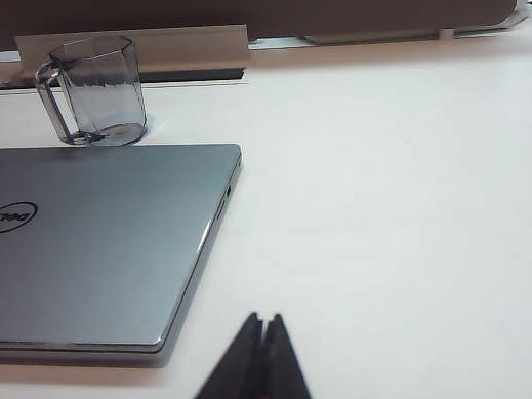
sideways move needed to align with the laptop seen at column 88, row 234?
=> 15.8 cm left
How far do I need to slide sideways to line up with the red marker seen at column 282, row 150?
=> I don't see any red marker in this image.
